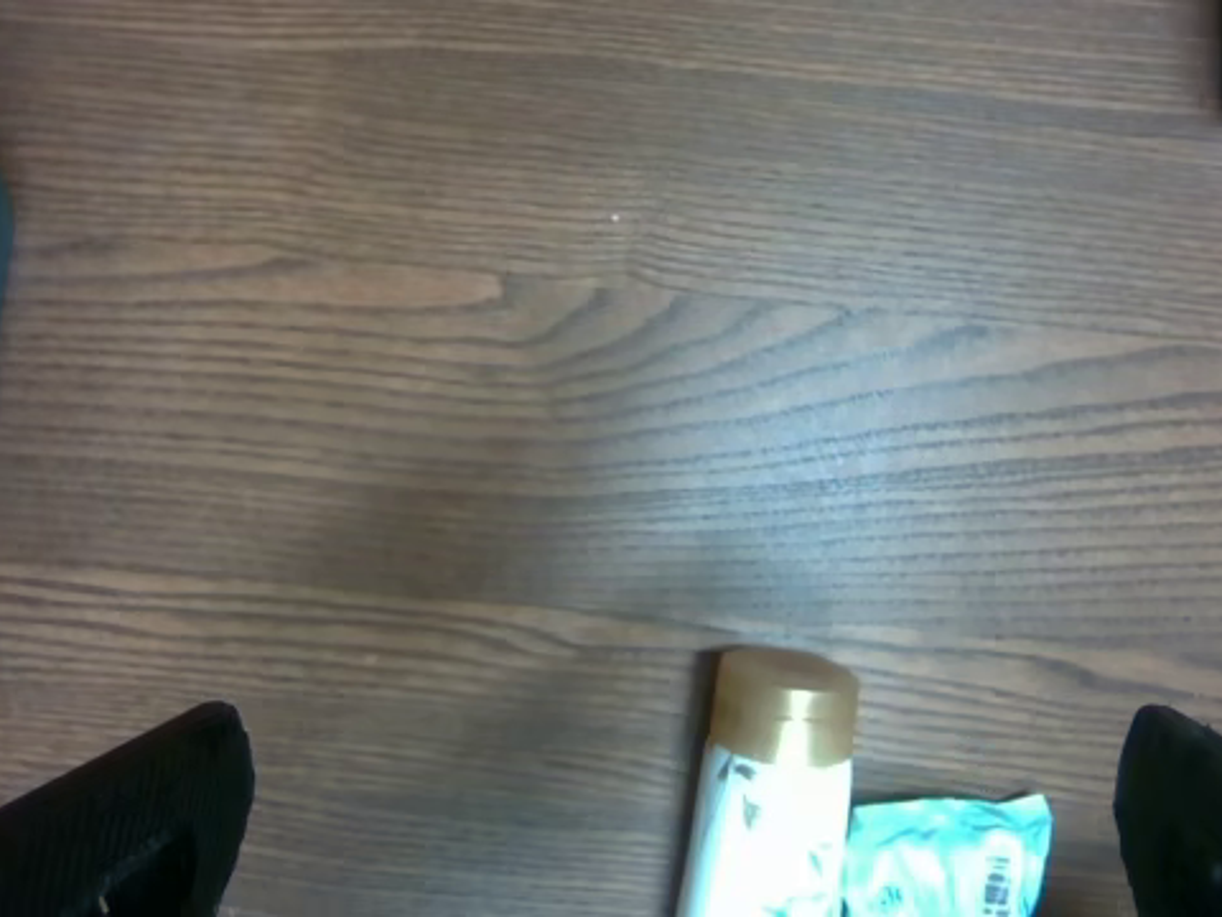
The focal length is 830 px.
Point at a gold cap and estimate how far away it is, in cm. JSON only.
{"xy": [785, 696], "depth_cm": 26.0}
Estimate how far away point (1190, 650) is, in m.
0.313
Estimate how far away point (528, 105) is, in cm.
31.5
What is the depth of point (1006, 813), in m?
0.298
